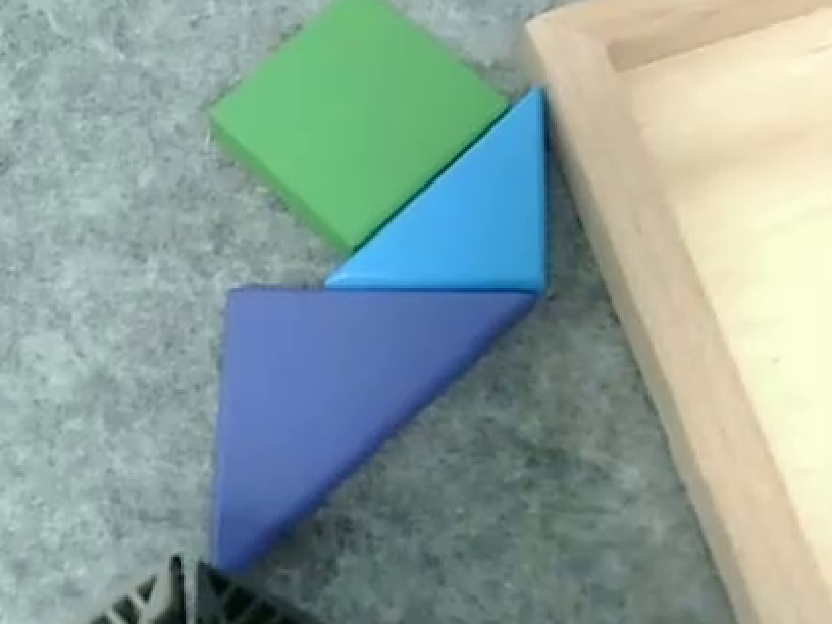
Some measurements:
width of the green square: 3.6 centimetres
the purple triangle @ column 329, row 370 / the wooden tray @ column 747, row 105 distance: 8.0 centimetres
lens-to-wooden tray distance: 14.8 centimetres
